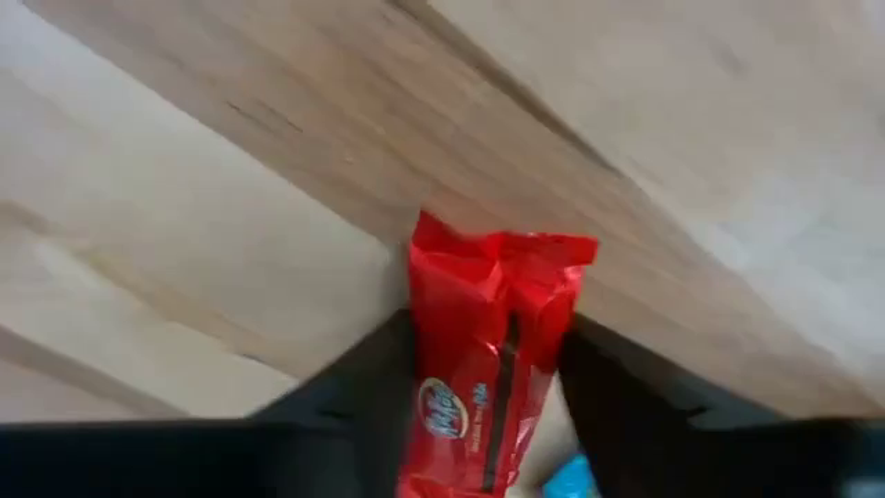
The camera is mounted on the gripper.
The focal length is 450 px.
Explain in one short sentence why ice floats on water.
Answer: Ice floats because it is less dense than liquid water.
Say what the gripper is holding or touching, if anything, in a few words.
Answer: a shiny wrapped packet
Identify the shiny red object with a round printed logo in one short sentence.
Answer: It is a candy in a red wrapper.
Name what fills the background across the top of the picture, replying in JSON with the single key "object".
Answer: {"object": "wooden surface"}
